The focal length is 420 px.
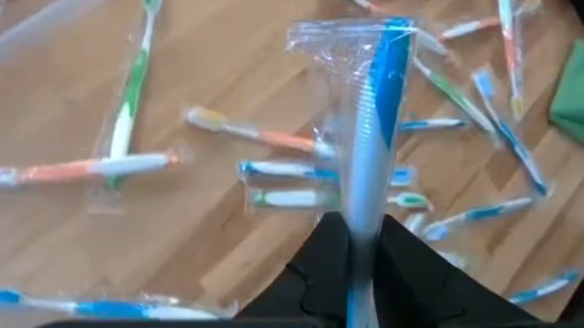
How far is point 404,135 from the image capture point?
465mm

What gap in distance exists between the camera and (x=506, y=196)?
51.8cm

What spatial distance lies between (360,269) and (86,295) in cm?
31.7

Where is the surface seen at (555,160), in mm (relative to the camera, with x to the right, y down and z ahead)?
(369, -6, 559)

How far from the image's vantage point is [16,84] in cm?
33.7

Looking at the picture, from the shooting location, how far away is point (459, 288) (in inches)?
2.55

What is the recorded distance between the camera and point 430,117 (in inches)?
18.93

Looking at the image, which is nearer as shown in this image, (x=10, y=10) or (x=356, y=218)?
(x=356, y=218)

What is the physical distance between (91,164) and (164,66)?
0.343 ft

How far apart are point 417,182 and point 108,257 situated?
1.055 ft

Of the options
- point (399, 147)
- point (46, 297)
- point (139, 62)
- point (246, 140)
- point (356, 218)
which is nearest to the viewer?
point (356, 218)

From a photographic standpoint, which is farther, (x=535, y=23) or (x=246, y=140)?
(x=535, y=23)

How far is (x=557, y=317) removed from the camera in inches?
21.11

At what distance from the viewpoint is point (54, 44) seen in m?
0.349

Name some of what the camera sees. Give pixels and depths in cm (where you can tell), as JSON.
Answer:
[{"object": "wooden table", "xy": [224, 73], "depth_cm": 39.7}, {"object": "wrapped blue toothbrush", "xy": [372, 125]}]

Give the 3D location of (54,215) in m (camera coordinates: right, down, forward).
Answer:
(-0.188, 0.041, 0.339)

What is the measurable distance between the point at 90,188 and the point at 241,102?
15.0cm

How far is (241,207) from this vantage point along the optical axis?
0.393 meters
